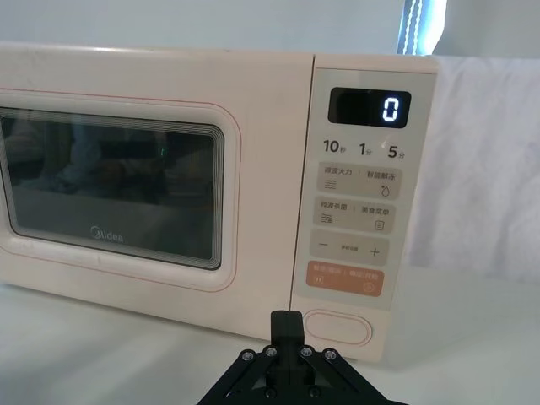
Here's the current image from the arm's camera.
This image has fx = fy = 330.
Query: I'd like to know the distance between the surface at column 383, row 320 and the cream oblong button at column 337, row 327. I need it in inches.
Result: 1.5 in
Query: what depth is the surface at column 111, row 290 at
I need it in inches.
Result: 12.8 in
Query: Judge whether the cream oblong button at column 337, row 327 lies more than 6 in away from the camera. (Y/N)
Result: Y
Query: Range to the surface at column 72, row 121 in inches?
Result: 11.1 in
